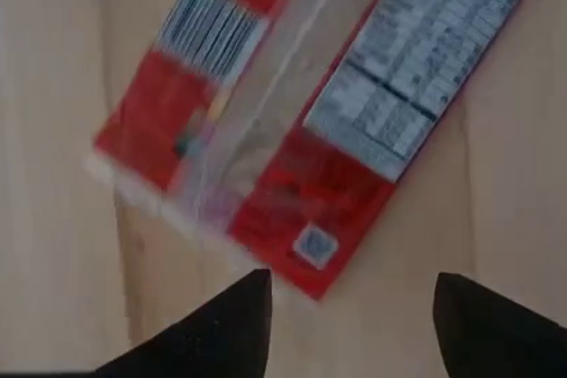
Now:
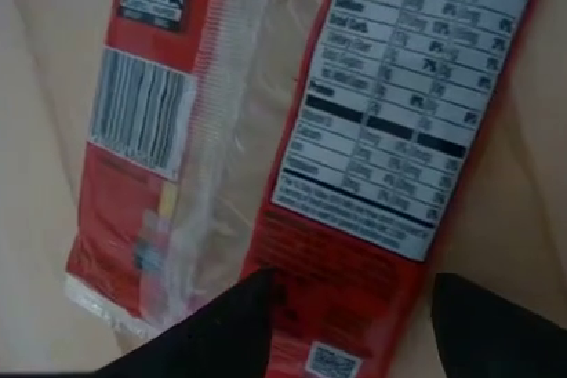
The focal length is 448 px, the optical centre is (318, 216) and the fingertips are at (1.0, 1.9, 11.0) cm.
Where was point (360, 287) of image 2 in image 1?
[349, 192]
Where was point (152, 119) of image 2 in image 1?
[224, 38]
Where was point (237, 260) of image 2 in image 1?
[266, 158]
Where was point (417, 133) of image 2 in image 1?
[411, 100]
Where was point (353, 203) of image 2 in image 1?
[359, 135]
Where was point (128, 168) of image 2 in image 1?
[191, 70]
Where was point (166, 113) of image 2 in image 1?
[237, 38]
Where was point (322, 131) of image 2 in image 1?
[350, 83]
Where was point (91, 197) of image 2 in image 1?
[144, 89]
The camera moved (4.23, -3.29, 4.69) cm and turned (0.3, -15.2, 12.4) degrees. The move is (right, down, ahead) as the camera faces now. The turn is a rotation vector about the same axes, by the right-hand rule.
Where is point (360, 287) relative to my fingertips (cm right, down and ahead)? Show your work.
Match in image 1: (349, 192)
Lens distortion: small
With the camera's turn undone = (349, 192) rotated by (-0.3, 15.2, -12.4) degrees = (466, 173)
Disparity in y = 173 − 287 = -114 px
Pixels from centre = 173 − 216 = -43 px
Depth = (focal length × move down − pixels from centre × move ahead) / disparity = (448 × (-3.29) − (-43) × 4.69) / (-114) = (-1473.92 − (-201.67)) / (-114) = -1272.25 / (-114) = 11.2 cm
Right of the camera = (x − centre x) × depth / focal length = (360 − 318) × 11.2 / 448 = 1.1 cm
Down from the camera = (y − centre y) × depth / focal length = (287 − 216) × 11.2 / 448 = 1.8 cm
From the fingertips = (right, down, depth) − fingertips = (1.1, 1.8, 11.2) − (1.0, 1.9, 11.0) = (0.1, -0.1, 0.2) cm
If I closed now, would that point be between the fingertips? yes
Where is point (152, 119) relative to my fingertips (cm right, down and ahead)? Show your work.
Match in image 1: (224, 38)
Lens distortion: small
With the camera's turn undone = (224, 38) rotated by (-0.3, 15.2, -12.4) degrees = (309, 57)
Disparity in x = 309 − 152 = 157 px
Pixels from centre = 309 − 318 = -9 px
Depth = (focal length × move right − pixels from centre × move ahead) / disparity = (448 × 4.23 − (-9) × 4.69) / 157 = (1895.04 − (-42.21)) / 157 = 1937.25 / 157 = 12.3 cm
Right of the camera = (x − centre x) × depth / focal length = (152 − 318) × 12.3 / 448 = -4.6 cm
Down from the camera = (y − centre y) × depth / focal length = (119 − 216) × 12.3 / 448 = -2.7 cm
From the fingertips = (right, down, depth) − fingertips = (-4.6, -2.7, 12.3) − (1.0, 1.9, 11.0) = (-5.6, -4.6, 1.3) cm
If I closed now, would that point be between the fingertips? no
